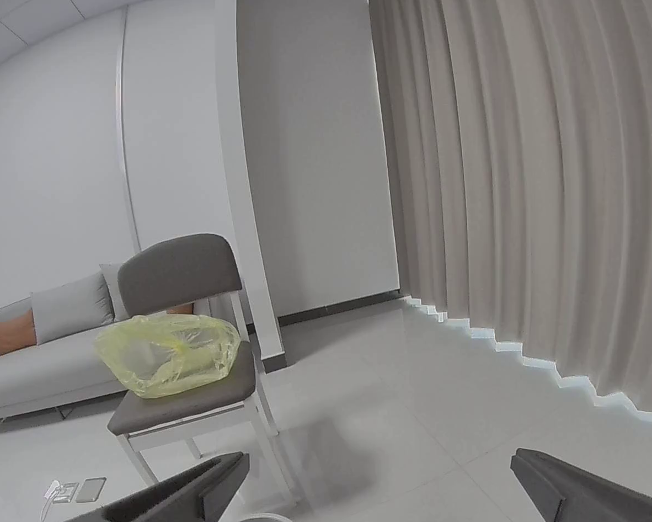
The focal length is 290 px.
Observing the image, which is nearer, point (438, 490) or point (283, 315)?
point (438, 490)

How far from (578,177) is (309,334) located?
1837 millimetres

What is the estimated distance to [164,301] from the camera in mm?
867

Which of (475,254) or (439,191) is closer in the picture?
(475,254)

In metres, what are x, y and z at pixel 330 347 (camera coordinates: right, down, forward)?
(0.021, 0.540, 1.758)

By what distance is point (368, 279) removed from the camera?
7.979 feet

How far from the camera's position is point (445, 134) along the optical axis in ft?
5.223

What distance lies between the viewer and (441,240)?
180.4 cm

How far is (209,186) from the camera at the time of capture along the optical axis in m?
2.098

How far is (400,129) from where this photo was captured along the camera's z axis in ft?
6.867

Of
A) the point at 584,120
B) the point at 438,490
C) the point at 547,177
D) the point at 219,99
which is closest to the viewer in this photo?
the point at 438,490

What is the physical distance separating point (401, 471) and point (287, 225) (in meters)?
1.870

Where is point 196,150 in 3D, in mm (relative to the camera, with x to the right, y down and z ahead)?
(-966, -828, 2055)

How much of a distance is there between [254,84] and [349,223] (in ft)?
4.413

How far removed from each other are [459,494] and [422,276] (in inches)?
64.53

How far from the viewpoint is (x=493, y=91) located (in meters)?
1.161

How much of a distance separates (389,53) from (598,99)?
1.787 meters

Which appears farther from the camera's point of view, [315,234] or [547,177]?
[315,234]

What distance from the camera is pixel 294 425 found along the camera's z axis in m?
1.057

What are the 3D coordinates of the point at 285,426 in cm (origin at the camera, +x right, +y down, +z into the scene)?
(-18.8, 66.8, 106.3)

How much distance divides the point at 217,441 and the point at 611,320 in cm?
165.7

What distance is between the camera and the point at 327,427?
3.295ft

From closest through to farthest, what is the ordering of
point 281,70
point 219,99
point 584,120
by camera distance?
point 584,120
point 219,99
point 281,70
